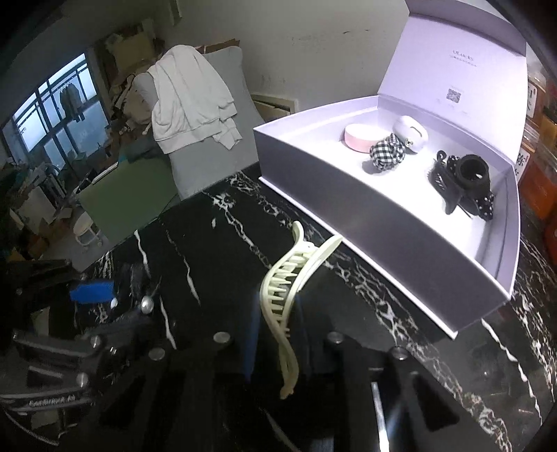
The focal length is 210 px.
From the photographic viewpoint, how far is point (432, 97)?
0.179 meters

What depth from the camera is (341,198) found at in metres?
0.133

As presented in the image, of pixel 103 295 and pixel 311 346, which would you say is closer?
pixel 311 346

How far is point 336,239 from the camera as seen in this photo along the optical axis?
0.152 meters

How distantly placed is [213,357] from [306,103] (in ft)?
2.687

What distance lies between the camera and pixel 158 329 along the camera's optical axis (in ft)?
0.423

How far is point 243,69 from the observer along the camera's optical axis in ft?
2.615

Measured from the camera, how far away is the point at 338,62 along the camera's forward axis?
1.457 feet

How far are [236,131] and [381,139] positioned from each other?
2.209 feet

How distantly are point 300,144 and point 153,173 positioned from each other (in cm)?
78.3

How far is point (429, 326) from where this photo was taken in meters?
0.107

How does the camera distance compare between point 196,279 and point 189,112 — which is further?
point 189,112

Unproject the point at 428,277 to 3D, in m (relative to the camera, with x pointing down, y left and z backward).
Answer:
(0.021, -0.088, -0.100)

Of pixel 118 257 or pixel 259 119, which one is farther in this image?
pixel 259 119

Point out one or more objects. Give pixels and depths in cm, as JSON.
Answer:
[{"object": "open white box", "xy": [383, 223], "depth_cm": 11.2}, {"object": "grey chair", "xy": [209, 139], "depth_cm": 70.3}, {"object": "white earbud case", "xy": [411, 134], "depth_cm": 19.6}, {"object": "draped white cloth", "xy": [188, 97], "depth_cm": 58.6}, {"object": "pink round case", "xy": [359, 137], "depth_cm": 21.5}, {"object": "black marble table", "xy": [209, 243], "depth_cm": 17.3}]

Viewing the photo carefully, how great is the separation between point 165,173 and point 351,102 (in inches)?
31.99

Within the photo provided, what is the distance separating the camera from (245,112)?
2.425ft

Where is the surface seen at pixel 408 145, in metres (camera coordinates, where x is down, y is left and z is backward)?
(-0.116, -0.160, -0.205)
